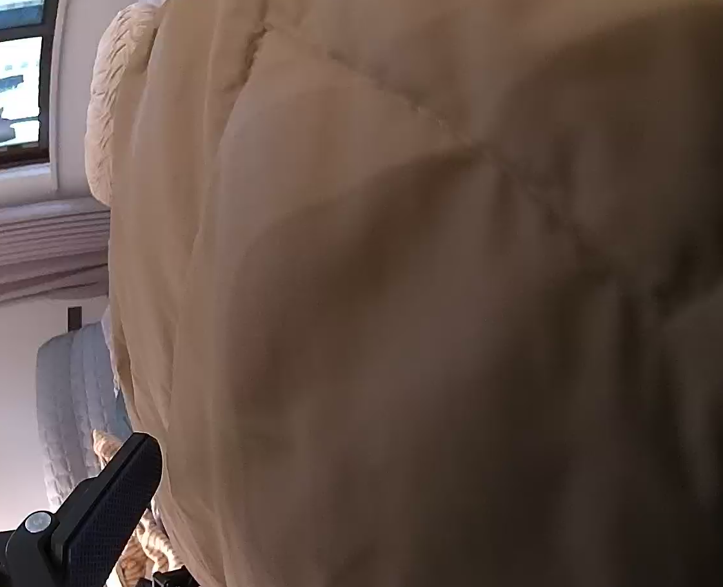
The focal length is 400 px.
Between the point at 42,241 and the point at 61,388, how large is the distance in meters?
0.770

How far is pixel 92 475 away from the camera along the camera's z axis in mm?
1083

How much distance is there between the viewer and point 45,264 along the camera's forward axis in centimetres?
163.6

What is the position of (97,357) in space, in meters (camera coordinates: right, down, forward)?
(-1.127, 0.258, 1.415)

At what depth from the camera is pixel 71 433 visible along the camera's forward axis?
1179 mm

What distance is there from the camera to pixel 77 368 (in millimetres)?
1374

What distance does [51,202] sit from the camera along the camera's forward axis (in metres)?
1.474

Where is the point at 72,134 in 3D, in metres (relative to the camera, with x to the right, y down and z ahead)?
(-1.314, -0.779, 1.379)

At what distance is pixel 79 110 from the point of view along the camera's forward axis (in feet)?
4.313

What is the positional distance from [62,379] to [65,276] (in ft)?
2.548

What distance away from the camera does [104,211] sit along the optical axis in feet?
5.269

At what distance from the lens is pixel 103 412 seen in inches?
49.24

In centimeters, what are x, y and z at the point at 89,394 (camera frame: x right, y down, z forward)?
(-109.9, 39.4, 129.7)

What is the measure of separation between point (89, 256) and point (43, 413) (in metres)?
0.966

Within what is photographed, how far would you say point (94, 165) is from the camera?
0.493m
